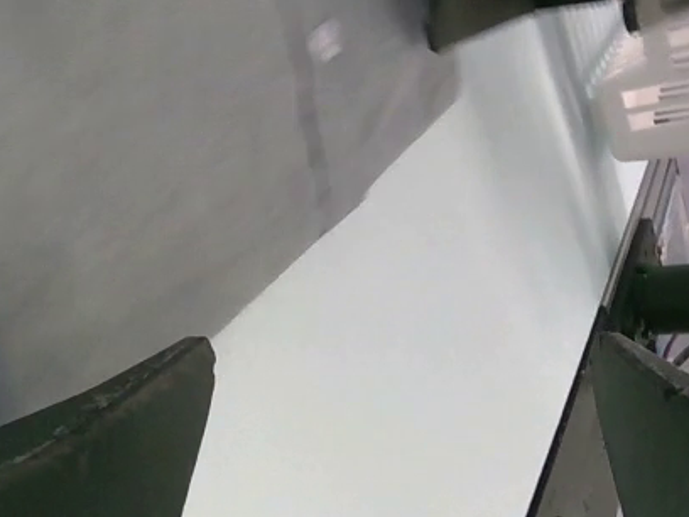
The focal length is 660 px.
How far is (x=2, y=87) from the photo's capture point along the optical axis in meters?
0.15

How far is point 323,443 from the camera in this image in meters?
0.24

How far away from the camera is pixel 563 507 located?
40.8 cm

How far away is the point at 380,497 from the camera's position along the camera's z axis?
26.1 centimetres

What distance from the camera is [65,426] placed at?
94mm

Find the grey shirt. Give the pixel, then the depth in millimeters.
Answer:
(115, 83), 171 millimeters

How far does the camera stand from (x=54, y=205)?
0.16 m

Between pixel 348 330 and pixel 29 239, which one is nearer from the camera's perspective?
pixel 29 239

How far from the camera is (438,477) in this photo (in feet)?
0.97

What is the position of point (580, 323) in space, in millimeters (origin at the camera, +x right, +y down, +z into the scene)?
(173, 47, 467)

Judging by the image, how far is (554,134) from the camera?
453 mm

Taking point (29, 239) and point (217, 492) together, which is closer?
point (29, 239)

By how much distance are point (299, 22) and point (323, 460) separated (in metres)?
0.15

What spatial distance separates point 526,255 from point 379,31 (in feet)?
0.62

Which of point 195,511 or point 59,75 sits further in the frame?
point 195,511

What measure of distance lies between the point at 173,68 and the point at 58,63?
3.2cm

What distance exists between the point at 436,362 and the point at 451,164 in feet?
0.33

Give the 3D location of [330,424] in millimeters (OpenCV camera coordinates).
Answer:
(-5, 60, 240)
